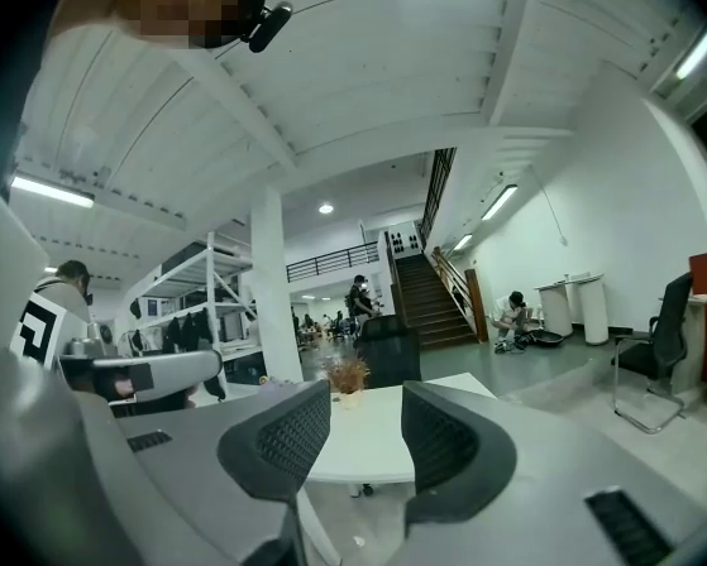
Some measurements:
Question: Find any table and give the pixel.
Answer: x=371, y=459

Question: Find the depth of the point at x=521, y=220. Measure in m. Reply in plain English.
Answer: 2.65 m or so.

